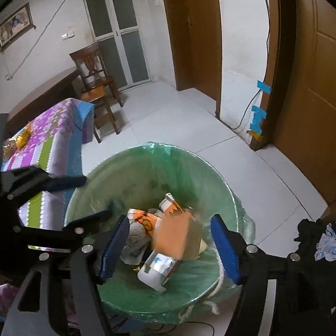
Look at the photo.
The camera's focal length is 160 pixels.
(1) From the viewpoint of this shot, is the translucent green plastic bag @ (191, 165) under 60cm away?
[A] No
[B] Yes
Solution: B
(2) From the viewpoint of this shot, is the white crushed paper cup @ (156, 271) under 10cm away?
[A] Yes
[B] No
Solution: B
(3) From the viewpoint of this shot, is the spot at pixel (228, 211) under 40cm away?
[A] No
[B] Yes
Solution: B
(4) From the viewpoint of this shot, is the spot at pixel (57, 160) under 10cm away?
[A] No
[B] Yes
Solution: A
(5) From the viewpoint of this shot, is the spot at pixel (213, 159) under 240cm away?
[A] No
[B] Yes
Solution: B
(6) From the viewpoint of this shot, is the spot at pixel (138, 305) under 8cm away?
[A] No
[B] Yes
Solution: A
